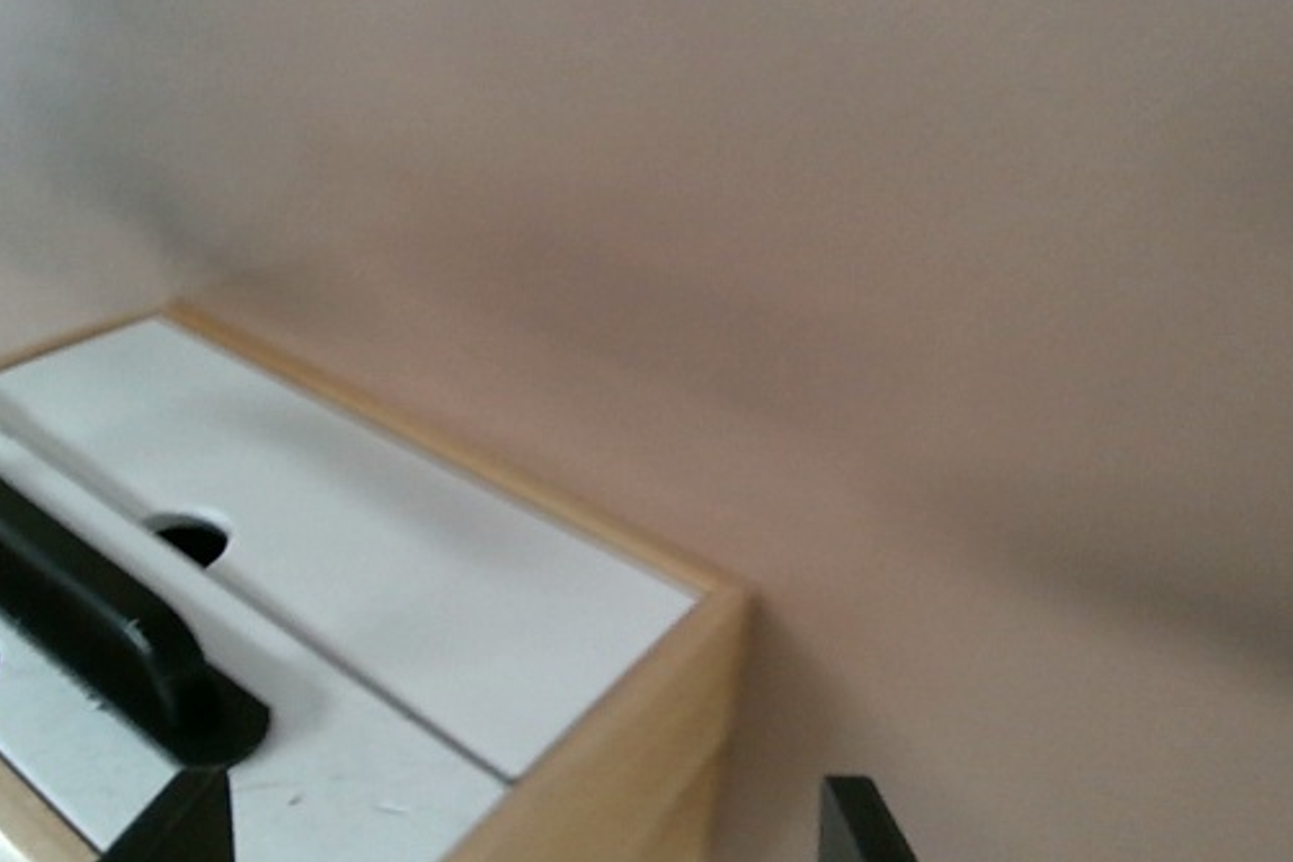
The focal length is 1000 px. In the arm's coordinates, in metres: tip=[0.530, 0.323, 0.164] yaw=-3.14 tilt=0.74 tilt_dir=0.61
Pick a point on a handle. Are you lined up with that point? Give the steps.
Handle: pixel (58, 587)
Going straight down, the gripper lands at: (901, 417)
Gap right in the picture ≈ -0.189 m
Gap up in the picture ≈ -0.049 m
Picture right, in the arm's axes = (cos(yaw), sin(yaw)) = (cos(-3.14), sin(-3.14)) = (-1.000, -0.002)
Picture up, in the arm's axes = (-sin(yaw), cos(yaw)) = (0.002, -1.000)
Move = gap right * picture right + gap up * picture up = -0.189 * (-1.000, -0.002) + (-0.049) * (0.002, -1.000) = (0.189, 0.049) m
Goal = tip + move = (0.530, 0.323) + (0.189, 0.049) = (0.719, 0.372) m
Length of the move = sqrt(0.189^2 + 0.049^2) = 0.195 m
Lined up (within 0.02 m)? 0.195 >= 0.02, so no
